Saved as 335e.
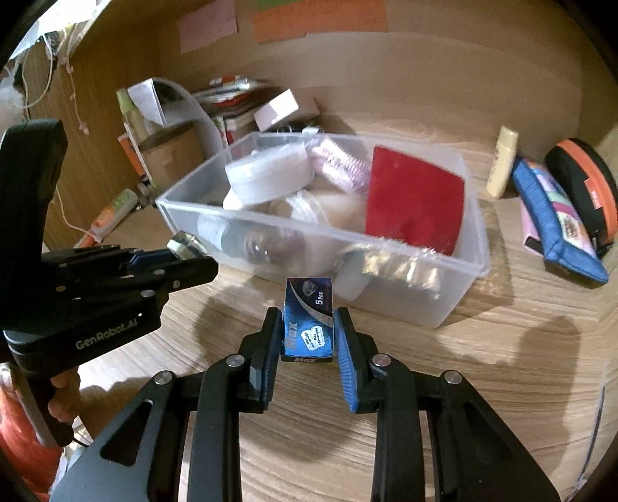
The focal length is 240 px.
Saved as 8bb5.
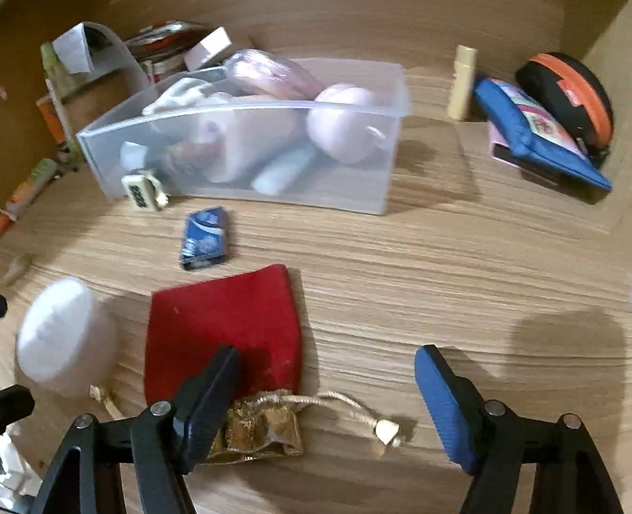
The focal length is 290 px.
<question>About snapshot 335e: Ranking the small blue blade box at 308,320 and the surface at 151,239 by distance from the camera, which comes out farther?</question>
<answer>the surface at 151,239</answer>
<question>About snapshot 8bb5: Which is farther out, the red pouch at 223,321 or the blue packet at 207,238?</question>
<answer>the blue packet</answer>
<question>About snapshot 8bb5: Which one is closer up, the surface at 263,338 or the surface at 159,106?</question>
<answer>the surface at 263,338</answer>
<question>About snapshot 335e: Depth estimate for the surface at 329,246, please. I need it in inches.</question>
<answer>5.3 inches</answer>
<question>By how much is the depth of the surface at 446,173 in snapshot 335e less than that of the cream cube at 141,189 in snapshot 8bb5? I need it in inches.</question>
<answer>1.6 inches</answer>
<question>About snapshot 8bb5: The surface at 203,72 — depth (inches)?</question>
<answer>10.5 inches</answer>
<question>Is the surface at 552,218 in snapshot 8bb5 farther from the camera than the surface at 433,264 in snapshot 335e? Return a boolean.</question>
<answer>true</answer>
